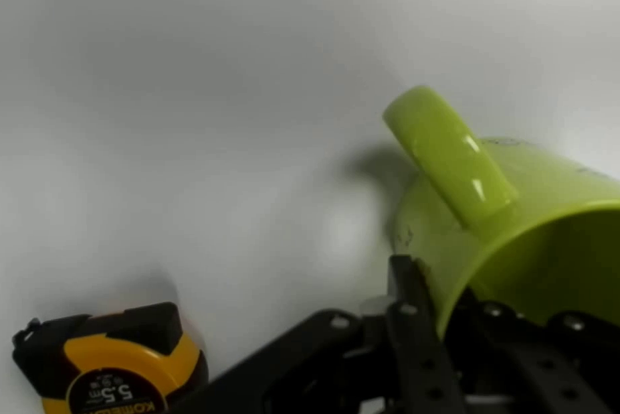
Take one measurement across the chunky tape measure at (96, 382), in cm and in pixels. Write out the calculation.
Physical size: about 7.3 cm
Edges: (44, 413), (187, 329)
Size in pixels = sqrt((187 - 44)^2 + (413 - 329)^2) = 166 px
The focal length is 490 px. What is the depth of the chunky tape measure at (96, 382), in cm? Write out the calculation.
Depth = focal length * physical size / size in pixels = 490 * 7.3 / 166 = 21.5 cm
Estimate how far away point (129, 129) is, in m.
0.205
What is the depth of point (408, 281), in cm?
14.7
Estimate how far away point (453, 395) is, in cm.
8.9
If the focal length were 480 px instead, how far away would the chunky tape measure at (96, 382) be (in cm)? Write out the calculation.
Depth = focal length * physical size / size in pixels = 480 * 7.3 / 166 = 21.1 cm
